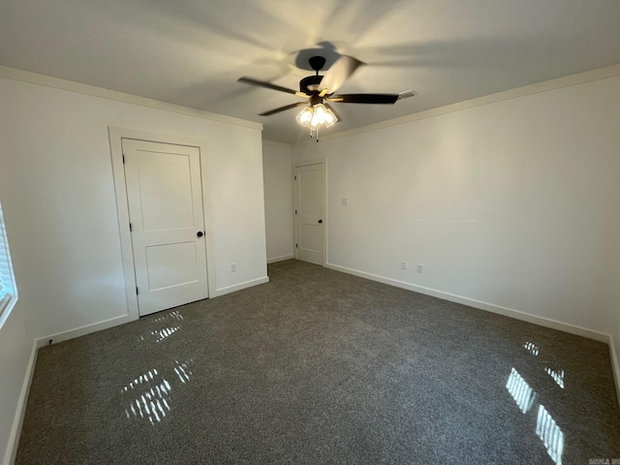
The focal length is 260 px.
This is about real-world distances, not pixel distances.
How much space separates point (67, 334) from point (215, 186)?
85.7 inches

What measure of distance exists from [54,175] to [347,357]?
313 cm

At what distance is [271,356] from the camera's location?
7.29 ft

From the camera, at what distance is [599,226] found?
7.70ft

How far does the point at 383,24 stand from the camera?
165cm

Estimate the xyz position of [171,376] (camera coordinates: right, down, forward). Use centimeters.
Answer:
(-108, 112, 200)

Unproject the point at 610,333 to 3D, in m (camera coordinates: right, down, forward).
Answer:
(2.72, 0.91, 2.31)

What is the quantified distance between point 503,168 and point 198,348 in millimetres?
3630

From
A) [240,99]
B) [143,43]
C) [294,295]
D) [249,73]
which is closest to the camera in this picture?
[143,43]

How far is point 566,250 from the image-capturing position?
2512 millimetres

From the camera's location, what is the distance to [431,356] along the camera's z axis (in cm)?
221

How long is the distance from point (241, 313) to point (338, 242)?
2.21 meters

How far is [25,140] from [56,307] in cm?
153

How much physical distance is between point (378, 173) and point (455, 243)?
147cm

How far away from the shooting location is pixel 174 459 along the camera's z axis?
1.36m

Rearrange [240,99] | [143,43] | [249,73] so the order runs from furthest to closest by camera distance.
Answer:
[240,99] → [249,73] → [143,43]

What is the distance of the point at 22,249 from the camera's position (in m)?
2.25

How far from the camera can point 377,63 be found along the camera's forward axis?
2119mm

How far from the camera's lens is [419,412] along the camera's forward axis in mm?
1641

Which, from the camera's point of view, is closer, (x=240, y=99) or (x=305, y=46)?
(x=305, y=46)

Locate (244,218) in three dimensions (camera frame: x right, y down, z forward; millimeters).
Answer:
(-973, -209, 3812)

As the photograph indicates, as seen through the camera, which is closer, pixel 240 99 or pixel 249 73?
pixel 249 73

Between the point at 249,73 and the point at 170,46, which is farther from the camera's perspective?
the point at 249,73
